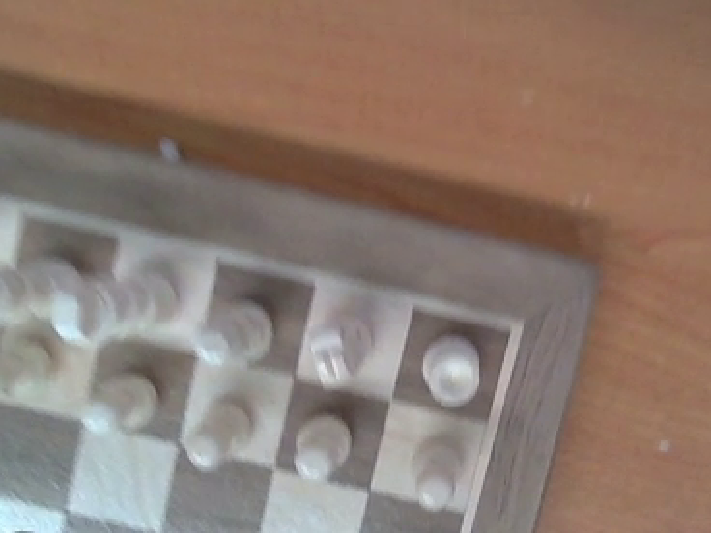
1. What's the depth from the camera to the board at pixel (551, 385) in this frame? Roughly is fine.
roughly 23 cm
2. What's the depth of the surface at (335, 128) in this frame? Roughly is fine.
roughly 26 cm
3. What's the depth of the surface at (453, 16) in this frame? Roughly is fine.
roughly 25 cm
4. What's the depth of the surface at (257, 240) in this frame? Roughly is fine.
roughly 24 cm
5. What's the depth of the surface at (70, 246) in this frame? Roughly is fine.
roughly 24 cm
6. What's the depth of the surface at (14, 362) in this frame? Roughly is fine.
roughly 24 cm
